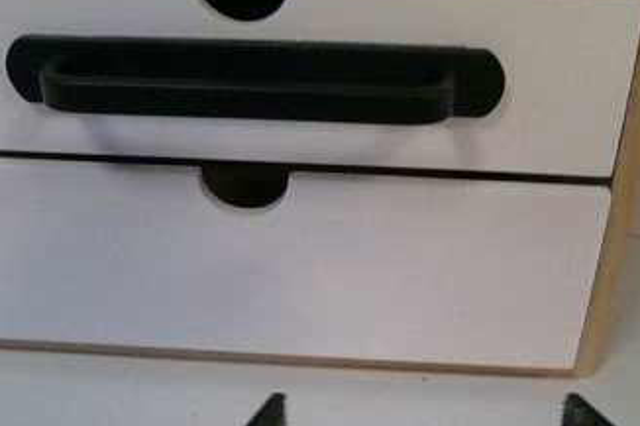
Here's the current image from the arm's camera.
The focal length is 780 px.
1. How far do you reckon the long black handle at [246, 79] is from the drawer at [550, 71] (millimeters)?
121 millimetres
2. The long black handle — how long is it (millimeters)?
203 millimetres
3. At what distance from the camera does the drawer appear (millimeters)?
313 millimetres
